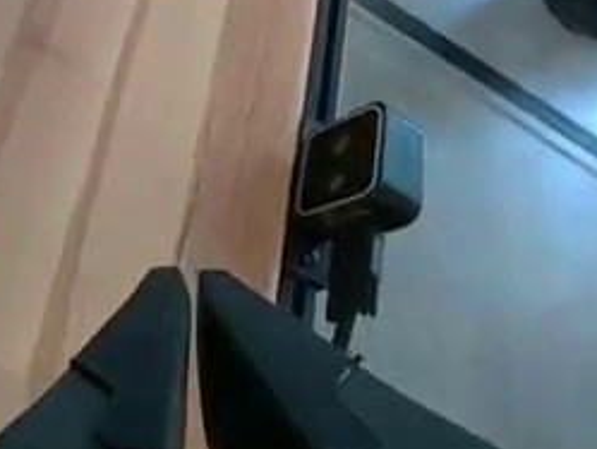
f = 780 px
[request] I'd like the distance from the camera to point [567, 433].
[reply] 173.6 centimeters
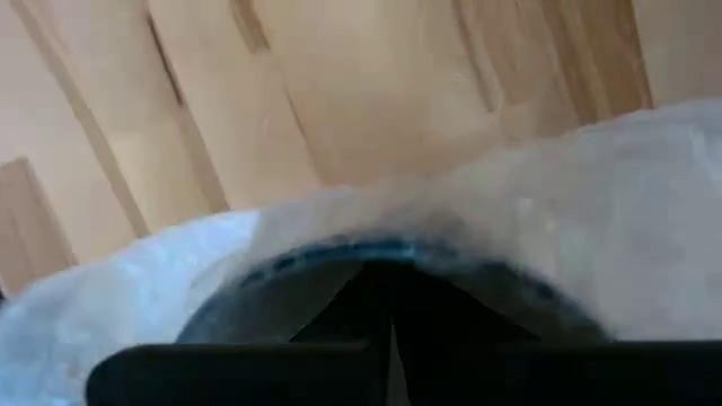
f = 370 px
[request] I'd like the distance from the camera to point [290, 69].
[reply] 12.8 centimeters
